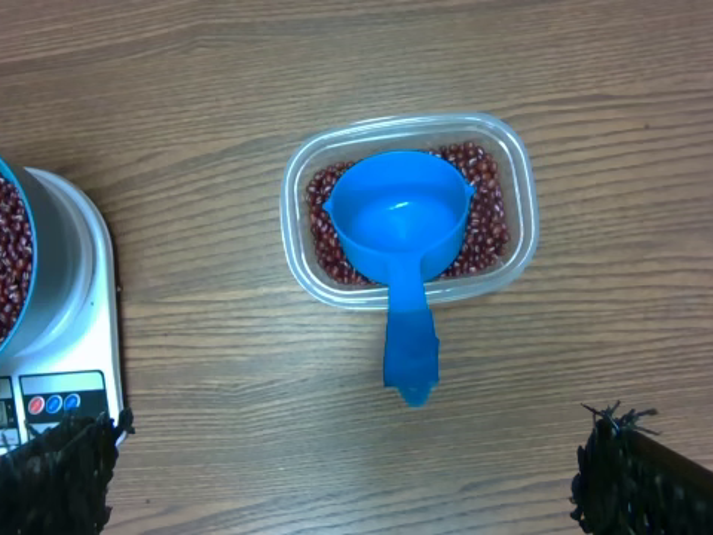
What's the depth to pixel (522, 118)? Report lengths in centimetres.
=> Roughly 38 centimetres from the viewpoint.
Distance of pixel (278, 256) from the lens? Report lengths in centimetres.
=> Around 38 centimetres.
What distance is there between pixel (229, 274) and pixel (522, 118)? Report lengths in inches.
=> About 10 inches, straight-line.
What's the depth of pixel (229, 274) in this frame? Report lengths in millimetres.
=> Somewhere near 383 millimetres.
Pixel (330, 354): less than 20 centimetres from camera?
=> No
